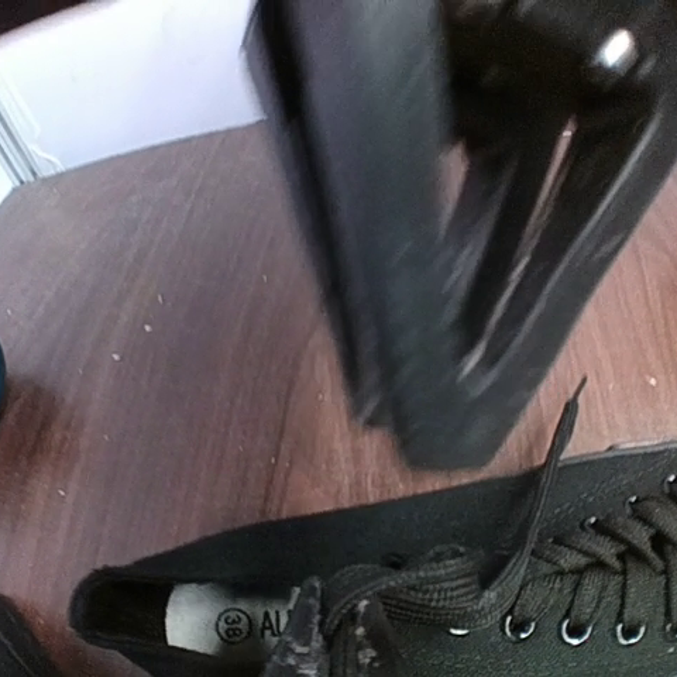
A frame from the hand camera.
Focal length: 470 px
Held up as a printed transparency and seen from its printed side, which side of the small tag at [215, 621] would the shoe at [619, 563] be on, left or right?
right
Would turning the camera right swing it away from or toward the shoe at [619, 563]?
toward
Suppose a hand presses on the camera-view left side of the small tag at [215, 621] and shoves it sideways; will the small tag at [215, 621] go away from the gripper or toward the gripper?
toward the gripper
